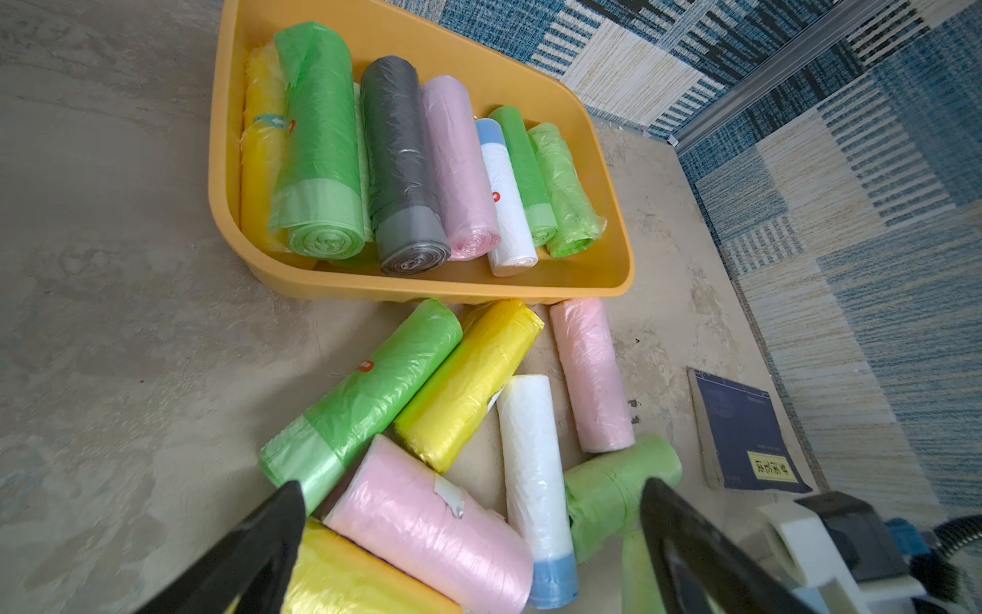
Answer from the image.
In the frame, is the yellow roll at [438, 423] right or left of the jaws? Answer: left
Which side of the gripper jaws is the storage box at [380, 30] on in the image, right or left? Answer: left
Would you say the claw sits to the left of the pink roll at [400, 510]? Answer: No
For reaching the pink roll at [400, 510], does the storage box at [380, 30] go up or down in the picture? Answer: down
Which way in the image, up or down, should the robot move the storage box at [380, 30] to put it at the yellow roll at [438, 423]? Answer: down
